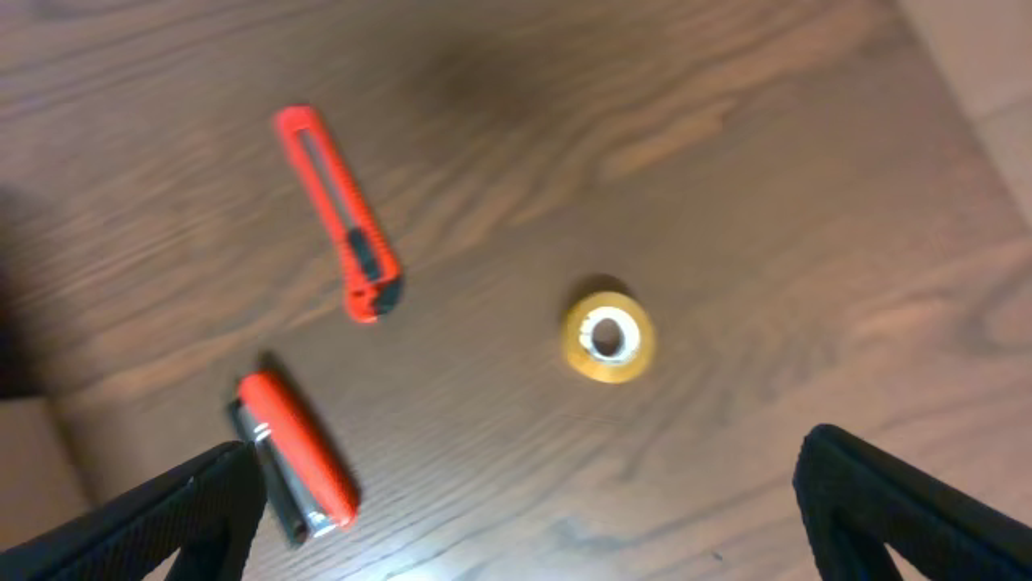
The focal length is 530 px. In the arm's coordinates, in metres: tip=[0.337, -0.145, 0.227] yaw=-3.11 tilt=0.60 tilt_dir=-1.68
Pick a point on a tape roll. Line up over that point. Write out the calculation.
Tape roll: at (615, 363)
Where the gripper would land: (477, 404)
Error right in the picture ~ 0.084 m
Error up in the picture ~ 0.025 m
Picture right, in the arm's axes = (cos(yaw), sin(yaw)) = (cos(-3.11), sin(-3.11)) = (-1.000, -0.032)
Picture up, in the arm's axes = (-sin(yaw), cos(yaw)) = (0.032, -1.000)
Move = error right * picture right + error up * picture up = 0.084 * (-1.000, -0.032) + 0.025 * (0.032, -1.000) = (-0.083, -0.028) m
Goal = tip + move = (0.337, -0.145) + (-0.083, -0.028) = (0.254, -0.173) m
Length of the move = sqrt((-0.083)**2 + (-0.028)**2) = 0.088 m
Lined up before the move (within 0.02 m)? 0.088 >= 0.02, so no
